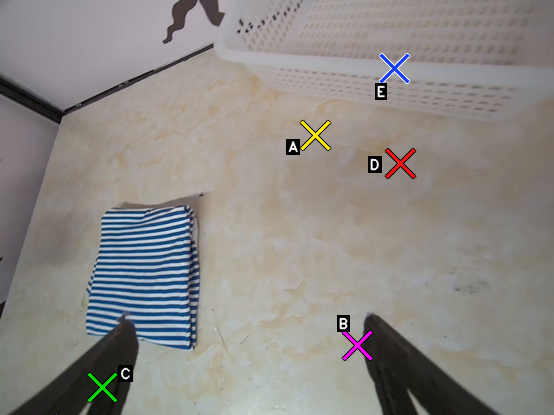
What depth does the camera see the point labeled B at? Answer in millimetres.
247mm
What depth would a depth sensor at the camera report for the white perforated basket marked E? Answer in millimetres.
197mm
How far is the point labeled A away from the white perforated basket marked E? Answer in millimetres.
131mm
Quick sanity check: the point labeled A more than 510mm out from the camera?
no
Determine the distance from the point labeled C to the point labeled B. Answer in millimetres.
233mm
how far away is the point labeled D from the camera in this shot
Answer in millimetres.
276mm
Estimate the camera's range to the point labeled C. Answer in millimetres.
71mm
